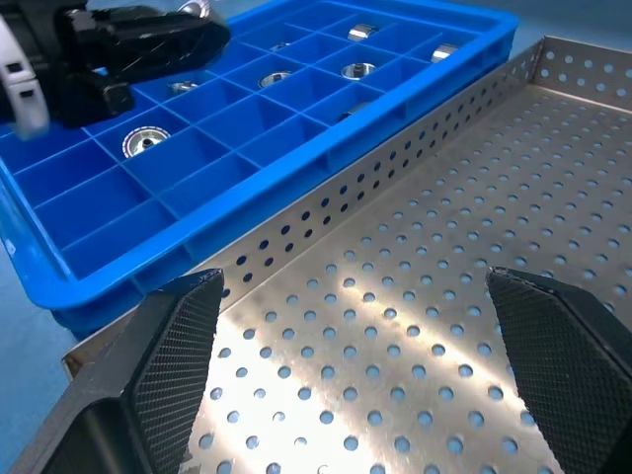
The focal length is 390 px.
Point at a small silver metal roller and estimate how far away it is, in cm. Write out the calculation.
Position in the image: (141, 138)
Edges: (123, 148), (162, 128)
Apparent size = √((162 − 123)² + (148 − 128)²) = 44 px
Real size ≈ 3.3 cm
Depth = focal length × real size ÷ apparent size = 390 × 3.3 ÷ 44 = 29.2 cm
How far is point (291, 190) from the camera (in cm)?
23.2
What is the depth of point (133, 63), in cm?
19.9
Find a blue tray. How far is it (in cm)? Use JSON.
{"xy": [249, 147], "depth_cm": 28.1}
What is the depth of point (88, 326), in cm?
18.1
